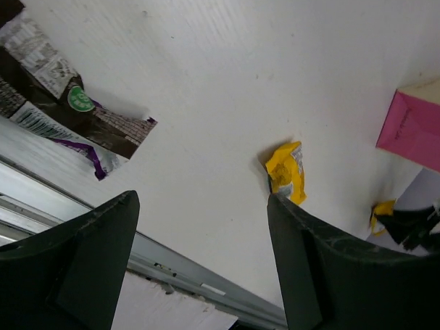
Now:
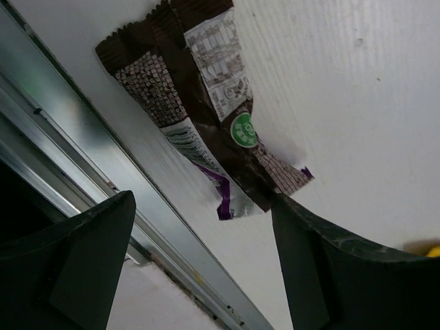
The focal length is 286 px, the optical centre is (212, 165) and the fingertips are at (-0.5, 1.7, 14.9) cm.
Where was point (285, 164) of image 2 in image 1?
[126, 117]
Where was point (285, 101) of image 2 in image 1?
[109, 71]
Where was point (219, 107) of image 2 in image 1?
[50, 87]
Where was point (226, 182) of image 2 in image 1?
[91, 148]
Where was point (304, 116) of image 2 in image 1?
[130, 78]
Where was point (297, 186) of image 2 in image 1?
[144, 130]
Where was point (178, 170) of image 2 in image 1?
[46, 153]
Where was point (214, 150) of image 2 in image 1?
[62, 121]
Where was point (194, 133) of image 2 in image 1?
[38, 112]
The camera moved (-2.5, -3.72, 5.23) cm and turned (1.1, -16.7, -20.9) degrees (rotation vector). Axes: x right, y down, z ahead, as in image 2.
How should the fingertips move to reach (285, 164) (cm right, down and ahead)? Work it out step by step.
In image 1: (126, 117)
Lens distortion: small
Without the rotation = (126, 117) rotated by (-1.1, 16.7, 20.9) degrees = (231, 112)
Parallax in x = 231 − 285 = -54 px
Pixels from centre = 231 − 212 = 19 px
Depth = (focal length × move right − pixels from centre × move ahead) ÷ parallax = (286 × (-2.5) − 19 × 5.23) ÷ (-54) = (-715 − 99.37) ÷ (-54) = -814.37 ÷ (-54) = 15.1 cm
Right of the camera = (x − centre x) × depth ÷ focal length = (285 − 212) × 15.1 ÷ 286 = 3.9 cm
Down from the camera = (y − centre y) × depth ÷ focal length = (164 − 165) × 15.1 ÷ 286 = -0.1 cm
From the fingertips = (right, down, depth) − fingertips = (3.9, -0.1, 15.1) − (-0.5, 1.7, 14.9) = (4.4, -1.8, 0.2) cm
Between the fingers? maybe
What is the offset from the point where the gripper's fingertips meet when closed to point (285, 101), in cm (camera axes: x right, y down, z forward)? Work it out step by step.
In image 1: (109, 71)
Lens distortion: small
Without the rotation = (109, 71) rotated by (-1.1, 16.7, 20.9) degrees = (232, 66)
Parallax in x = 232 − 285 = -53 px
Pixels from centre = 232 − 212 = 20 px
Depth = (focal length × move right − pixels from centre × move ahead) ÷ parallax = (286 × (-2.5) − 20 × 5.23) ÷ (-53) = (-715 − 104.6) ÷ (-53) = -819.6 ÷ (-53) = 15.5 cm
Right of the camera = (x − centre x) × depth ÷ focal length = (285 − 212) × 15.5 ÷ 286 = 4.0 cm
Down from the camera = (y − centre y) × depth ÷ focal length = (101 − 165) × 15.5 ÷ 286 = -3.5 cm
From the fingertips = (right, down, depth) − fingertips = (4.0, -3.5, 15.5) − (-0.5, 1.7, 14.9) = (4.5, -5.2, 0.6) cm
Between the fingers? no
